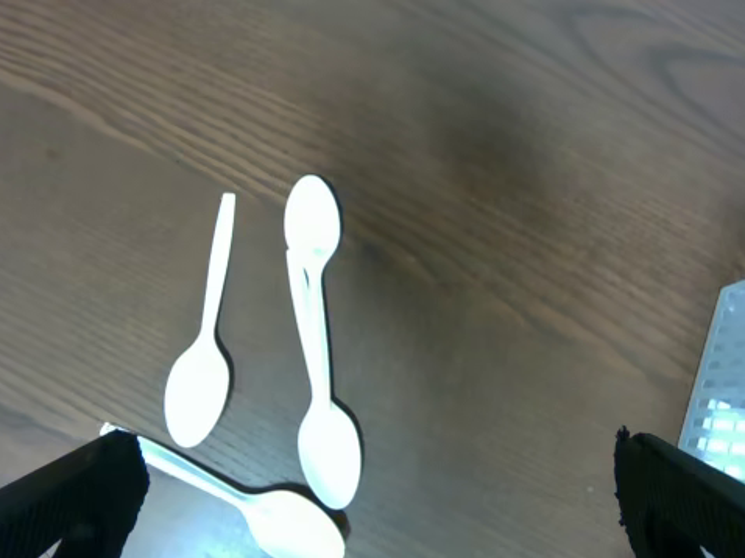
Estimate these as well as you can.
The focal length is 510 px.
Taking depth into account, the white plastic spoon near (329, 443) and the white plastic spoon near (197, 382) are 9 cm apart.
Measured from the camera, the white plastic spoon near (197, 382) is 32 cm away.
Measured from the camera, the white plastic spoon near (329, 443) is 32 cm away.
